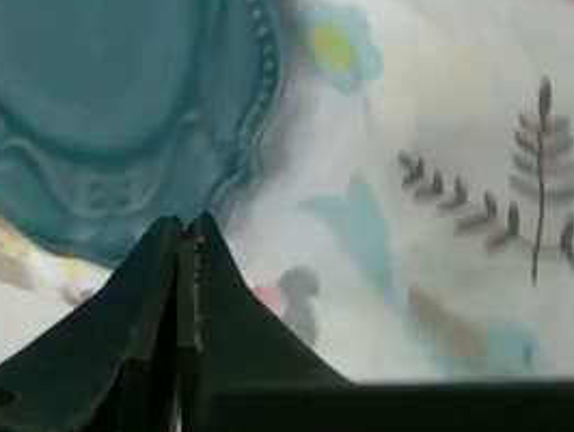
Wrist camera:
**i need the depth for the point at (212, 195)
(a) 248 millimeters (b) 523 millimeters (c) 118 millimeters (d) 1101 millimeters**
a

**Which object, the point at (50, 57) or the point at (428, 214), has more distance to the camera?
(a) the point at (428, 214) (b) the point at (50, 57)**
b

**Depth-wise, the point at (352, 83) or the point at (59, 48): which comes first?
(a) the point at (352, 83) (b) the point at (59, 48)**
a

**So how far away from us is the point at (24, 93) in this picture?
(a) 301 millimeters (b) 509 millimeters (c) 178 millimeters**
a

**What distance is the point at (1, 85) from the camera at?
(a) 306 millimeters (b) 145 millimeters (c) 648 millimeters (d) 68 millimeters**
a

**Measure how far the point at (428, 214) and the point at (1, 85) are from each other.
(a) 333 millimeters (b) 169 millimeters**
b

